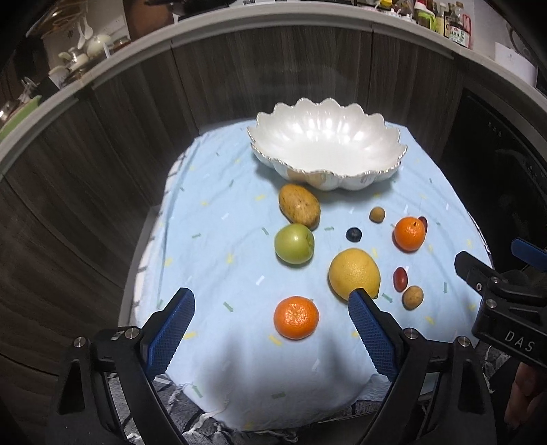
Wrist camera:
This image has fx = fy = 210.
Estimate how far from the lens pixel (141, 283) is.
about 25.8 cm
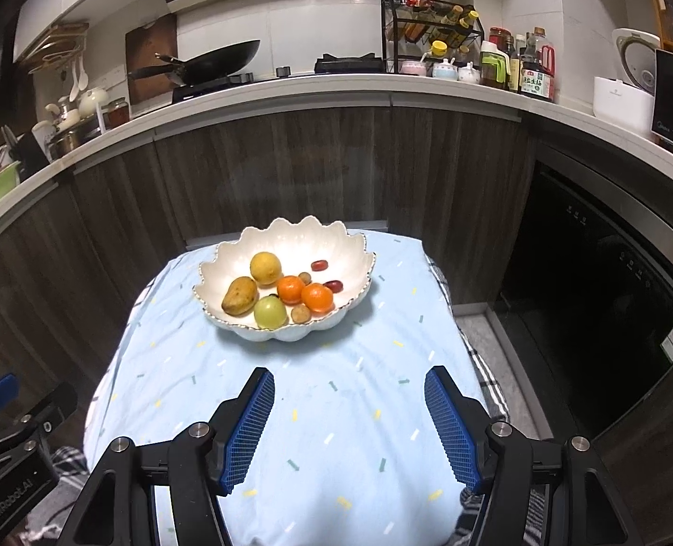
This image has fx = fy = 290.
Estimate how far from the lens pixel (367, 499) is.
about 21.8 cm
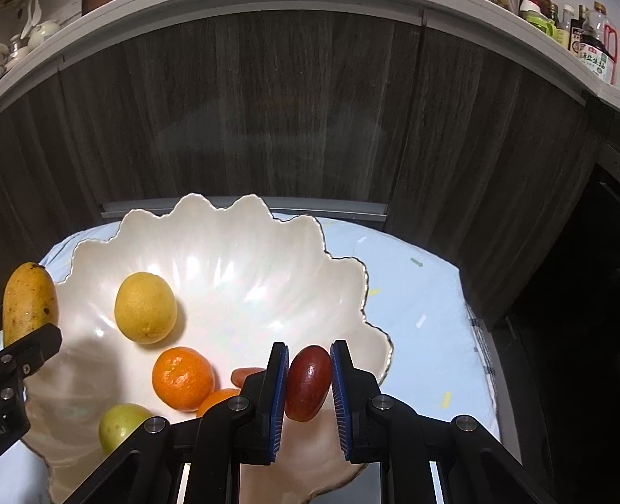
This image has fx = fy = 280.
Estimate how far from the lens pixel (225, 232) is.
about 24.6 cm
